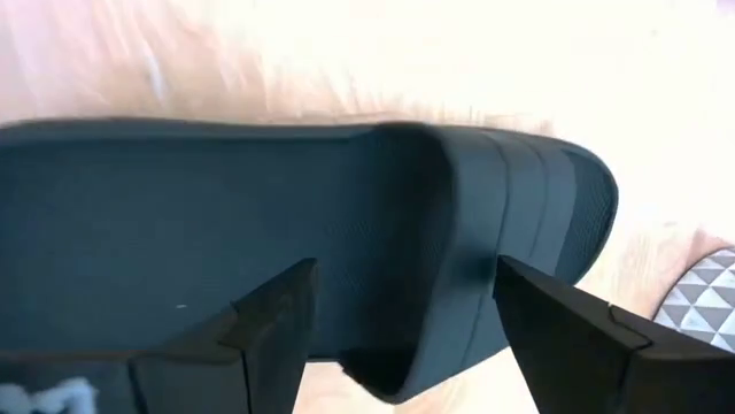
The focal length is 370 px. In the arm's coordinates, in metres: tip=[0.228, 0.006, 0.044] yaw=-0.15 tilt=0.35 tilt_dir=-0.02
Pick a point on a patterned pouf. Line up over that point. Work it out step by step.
Patterned pouf: pixel (697, 308)
Going straight down, the gripper lands at: (361, 226)
Error right in the picture ≈ 0.226 m
Error up in the picture ≈ -0.081 m
Picture right, in the arm's axes = (cos(yaw), sin(yaw)) = (cos(-0.15), sin(-0.15)) = (0.989, -0.149)
Picture up, in the arm's axes = (-sin(yaw), cos(yaw)) = (0.149, 0.989)
Move = error right × picture right + error up × picture up = 0.226 × (0.989, -0.149) + (-0.081) × (0.149, 0.989) = (0.211, -0.114) m
Target = tip + move = (0.228, 0.006) + (0.211, -0.114) = (0.439, -0.108) m
Length of the move = √(0.211² + (-0.114)²) = 0.240 m
Lined up to begin with (within 0.02 m)? 0.240 ≥ 0.02, so no
